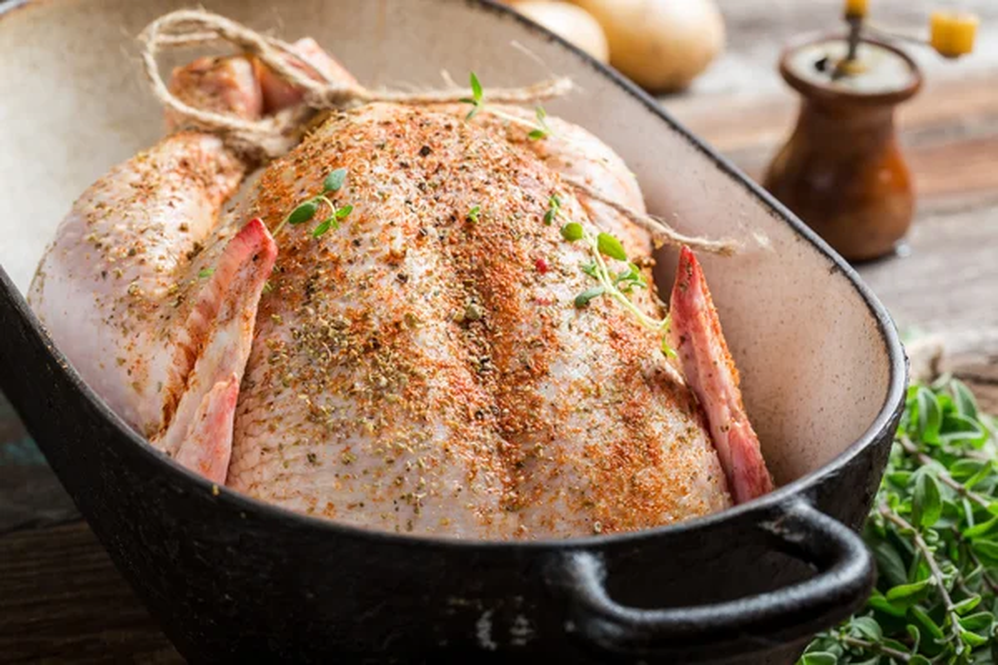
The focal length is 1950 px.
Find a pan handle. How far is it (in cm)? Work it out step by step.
Pixel: (724, 615)
Endpoints: (568, 625), (870, 572)
Size in pixels = sqrt((870 - 568)**2 + (625 - 572)**2) = 307 px
Physical size ~ 7.0 cm
Depth = focal length * physical size / size in pixels = 1950 * 7.0 / 307 = 44.5 cm
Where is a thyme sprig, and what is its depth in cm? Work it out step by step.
Pixel: (606, 273)
Endpoints: (549, 200), (674, 356)
Size in pixels = sqrt((674 - 549)**2 + (356 - 200)**2) = 200 px
Physical size ~ 5.8 cm
Depth = focal length * physical size / size in pixels = 1950 * 5.8 / 200 = 56.5 cm
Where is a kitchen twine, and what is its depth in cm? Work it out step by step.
Pixel: (338, 95)
Endpoints: (138, 40), (732, 245)
Size in pixels = sqrt((732 - 138)**2 + (245 - 40)**2) = 628 px
Physical size ~ 21.0 cm
Depth = focal length * physical size / size in pixels = 1950 * 21.0 / 628 = 65.2 cm
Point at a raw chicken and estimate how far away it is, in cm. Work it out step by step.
Pixel: (396, 330)
Endpoints: (62, 230), (750, 429)
Size in pixels = sqrt((750 - 62)**2 + (429 - 230)**2) = 716 px
Physical size ~ 20.0 cm
Depth = focal length * physical size / size in pixels = 1950 * 20.0 / 716 = 54.5 cm
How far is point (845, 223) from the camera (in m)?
0.82
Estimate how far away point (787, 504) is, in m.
0.47
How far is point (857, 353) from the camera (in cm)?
56.1
